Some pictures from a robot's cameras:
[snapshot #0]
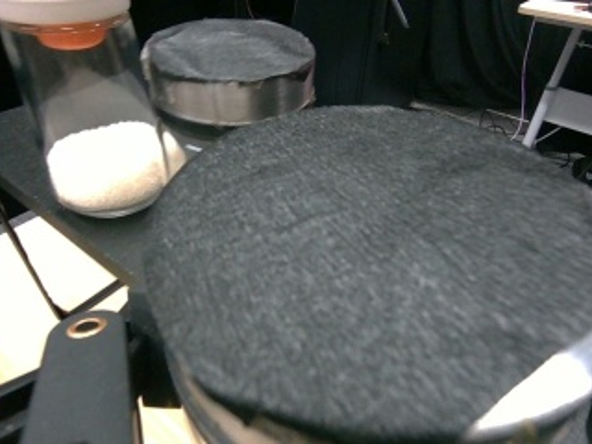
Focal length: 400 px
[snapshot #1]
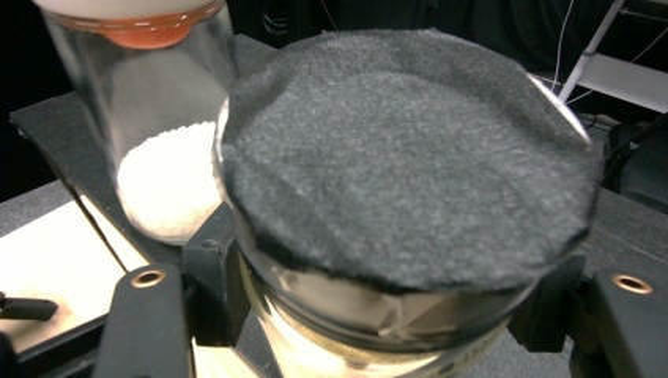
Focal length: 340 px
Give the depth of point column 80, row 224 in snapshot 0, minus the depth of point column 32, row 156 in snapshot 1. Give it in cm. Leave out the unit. -85.9
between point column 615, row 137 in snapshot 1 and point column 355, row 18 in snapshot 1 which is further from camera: point column 355, row 18 in snapshot 1
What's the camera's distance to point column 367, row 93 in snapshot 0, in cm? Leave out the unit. 173.9
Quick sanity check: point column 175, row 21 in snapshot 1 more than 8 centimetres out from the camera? yes
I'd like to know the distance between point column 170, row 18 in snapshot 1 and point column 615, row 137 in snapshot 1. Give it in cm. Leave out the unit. 123.2
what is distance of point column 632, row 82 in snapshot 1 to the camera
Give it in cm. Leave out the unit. 143.6
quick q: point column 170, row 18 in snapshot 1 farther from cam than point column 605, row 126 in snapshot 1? no
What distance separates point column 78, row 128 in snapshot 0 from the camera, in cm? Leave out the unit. 19.1
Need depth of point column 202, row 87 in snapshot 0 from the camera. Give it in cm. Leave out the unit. 11.2
